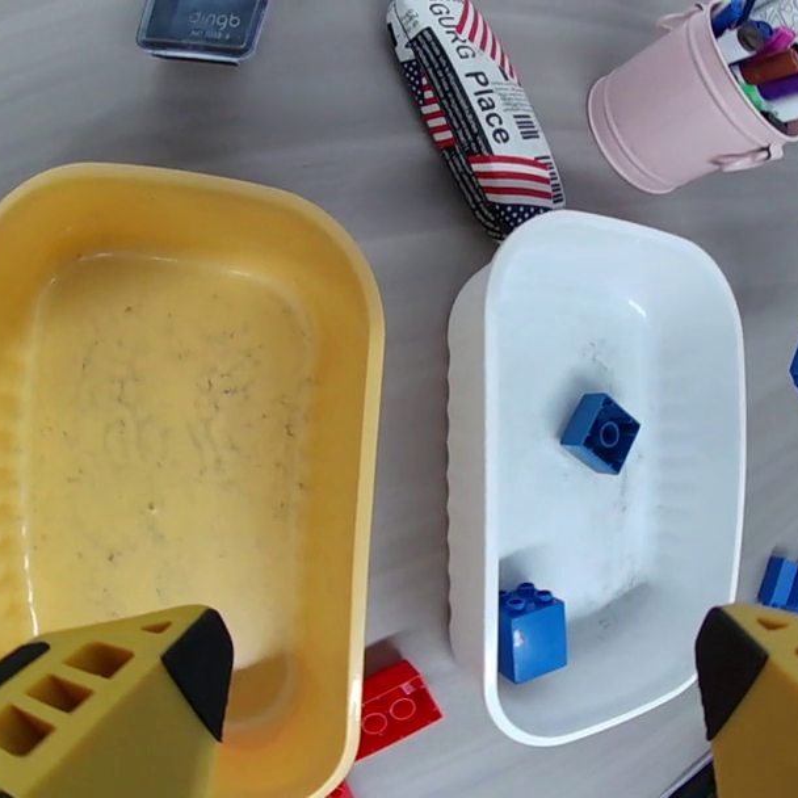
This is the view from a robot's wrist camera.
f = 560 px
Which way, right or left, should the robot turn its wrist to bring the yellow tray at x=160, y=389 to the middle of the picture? Left.
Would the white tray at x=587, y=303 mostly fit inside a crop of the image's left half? No.
